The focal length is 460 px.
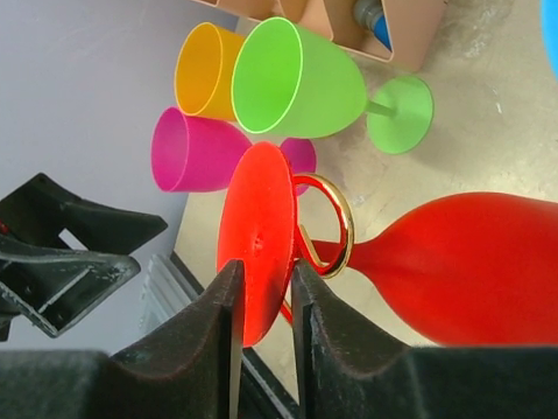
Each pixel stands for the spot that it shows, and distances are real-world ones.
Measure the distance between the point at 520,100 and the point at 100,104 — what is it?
0.53 m

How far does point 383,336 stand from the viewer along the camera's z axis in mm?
84

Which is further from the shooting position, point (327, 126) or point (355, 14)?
point (355, 14)

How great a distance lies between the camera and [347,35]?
0.46 metres

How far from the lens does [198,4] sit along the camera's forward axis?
0.66 m

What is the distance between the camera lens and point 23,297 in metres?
0.31

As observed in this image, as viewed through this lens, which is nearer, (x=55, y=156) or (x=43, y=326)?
(x=43, y=326)

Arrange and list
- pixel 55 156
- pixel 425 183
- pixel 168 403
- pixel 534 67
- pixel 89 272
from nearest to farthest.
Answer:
pixel 168 403 < pixel 89 272 < pixel 534 67 < pixel 425 183 < pixel 55 156

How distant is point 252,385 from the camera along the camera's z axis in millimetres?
578

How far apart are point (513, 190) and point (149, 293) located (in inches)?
25.37

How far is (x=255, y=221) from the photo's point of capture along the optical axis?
0.17 meters

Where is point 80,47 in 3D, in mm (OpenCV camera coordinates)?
(-262, -214, 599)

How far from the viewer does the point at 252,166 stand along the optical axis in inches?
7.23

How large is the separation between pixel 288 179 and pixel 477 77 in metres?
0.30

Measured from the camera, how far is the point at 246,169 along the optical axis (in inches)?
7.46

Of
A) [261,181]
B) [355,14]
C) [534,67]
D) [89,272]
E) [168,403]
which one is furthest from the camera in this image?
[355,14]

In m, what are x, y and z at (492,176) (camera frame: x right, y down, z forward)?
(0.172, -0.026, 0.371)

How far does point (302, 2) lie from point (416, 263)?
41.0 cm

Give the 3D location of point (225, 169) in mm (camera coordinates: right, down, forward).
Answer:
(-53, -39, 451)

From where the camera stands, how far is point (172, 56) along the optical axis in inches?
26.62

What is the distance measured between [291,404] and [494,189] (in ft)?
1.12

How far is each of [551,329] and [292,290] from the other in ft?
0.37

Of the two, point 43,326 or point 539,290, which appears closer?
point 539,290
